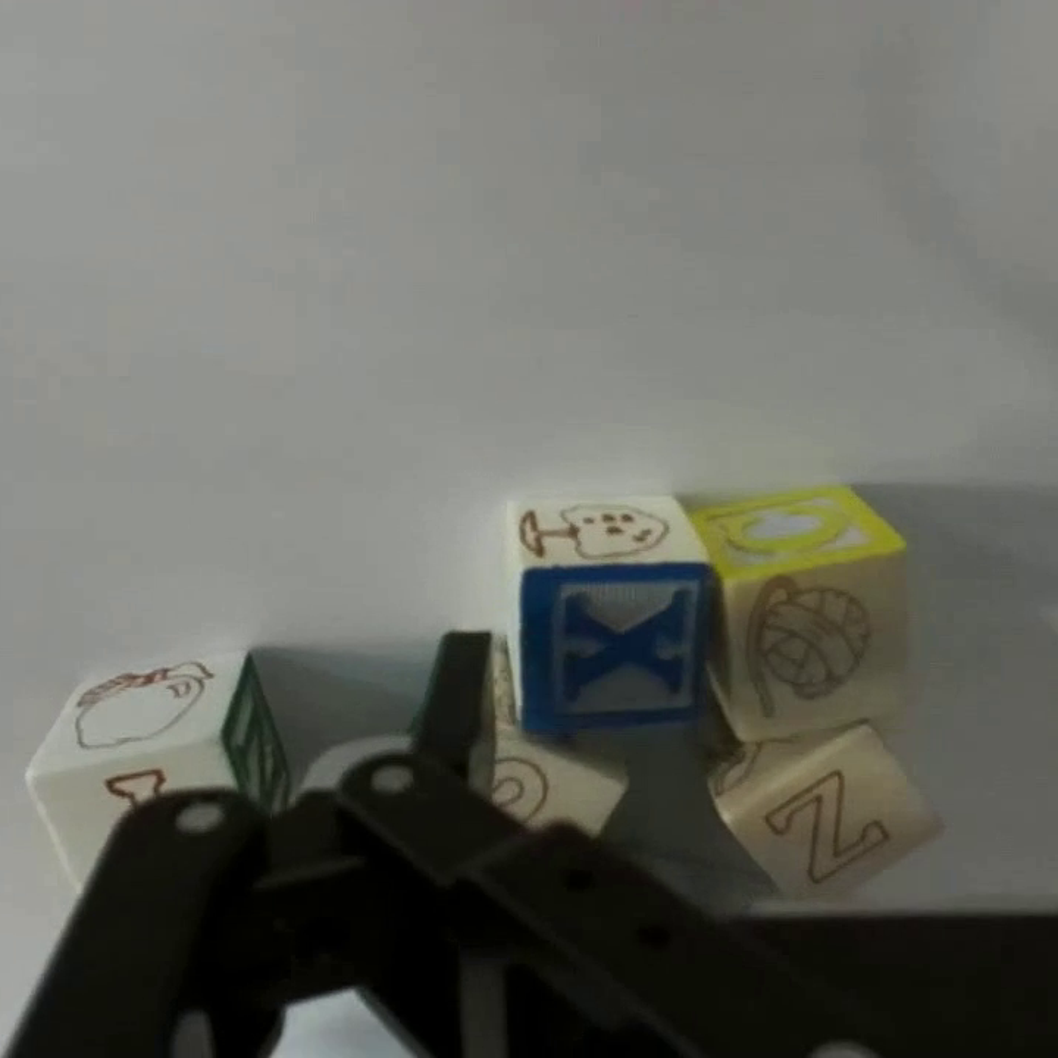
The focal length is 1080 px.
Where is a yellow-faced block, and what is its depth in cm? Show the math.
Position in the image: (808, 648)
Opposite edges: (792, 493), (821, 729)
Size in the image = sqrt((821 - 792)**2 + (729 - 493)**2) = 238 px
True size ~ 4.1 cm
Depth = focal length * true size / size in the image = 1080 * 4.1 / 238 = 18.6 cm
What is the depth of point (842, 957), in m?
0.090
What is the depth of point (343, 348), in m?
0.173
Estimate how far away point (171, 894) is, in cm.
9.6
